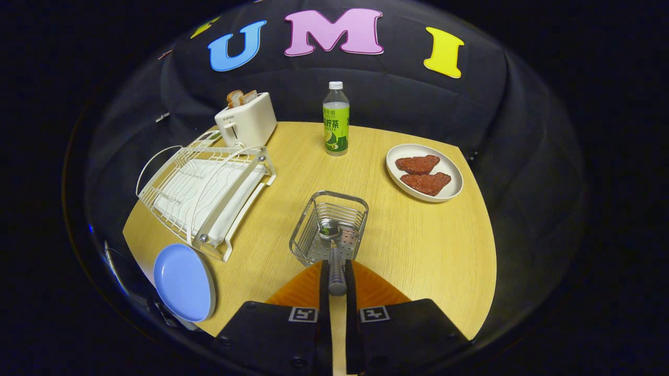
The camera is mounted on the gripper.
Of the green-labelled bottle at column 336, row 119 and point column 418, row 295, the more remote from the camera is the green-labelled bottle at column 336, row 119.
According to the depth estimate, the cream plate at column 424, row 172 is 0.365 m from the camera.
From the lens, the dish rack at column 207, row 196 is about 0.321 m away.
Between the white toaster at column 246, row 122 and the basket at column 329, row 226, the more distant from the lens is the white toaster.
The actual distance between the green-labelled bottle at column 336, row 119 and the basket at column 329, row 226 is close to 0.253 m.
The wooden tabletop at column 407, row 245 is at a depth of 0.261 m.
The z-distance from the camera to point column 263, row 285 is 0.211 m.
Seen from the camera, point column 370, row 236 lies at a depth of 0.281 m.
